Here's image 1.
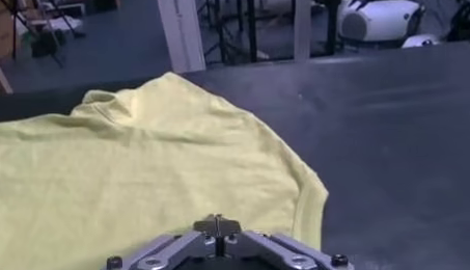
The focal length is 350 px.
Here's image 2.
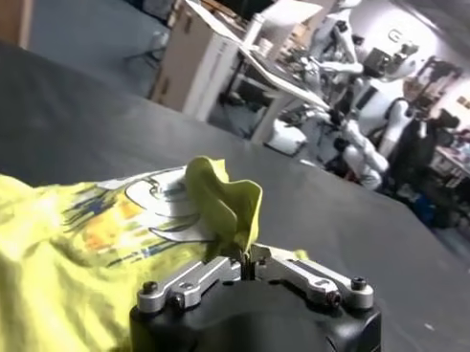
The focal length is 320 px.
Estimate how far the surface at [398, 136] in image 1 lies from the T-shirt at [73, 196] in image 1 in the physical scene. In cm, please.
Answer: 31.0 cm
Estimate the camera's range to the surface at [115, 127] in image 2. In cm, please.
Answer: 44.6 cm
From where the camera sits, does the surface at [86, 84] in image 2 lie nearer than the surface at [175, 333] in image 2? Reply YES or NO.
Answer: NO
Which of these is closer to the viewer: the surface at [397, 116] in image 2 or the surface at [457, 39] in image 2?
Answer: the surface at [397, 116] in image 2
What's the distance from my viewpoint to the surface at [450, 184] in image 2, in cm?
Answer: 327.8 cm
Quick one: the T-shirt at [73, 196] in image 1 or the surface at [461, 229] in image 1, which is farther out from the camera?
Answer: the T-shirt at [73, 196] in image 1
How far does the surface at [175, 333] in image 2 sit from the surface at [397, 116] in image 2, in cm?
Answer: 200.0 cm
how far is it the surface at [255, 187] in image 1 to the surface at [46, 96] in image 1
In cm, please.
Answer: 38.1 cm
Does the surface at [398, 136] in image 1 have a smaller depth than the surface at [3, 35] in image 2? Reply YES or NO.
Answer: YES
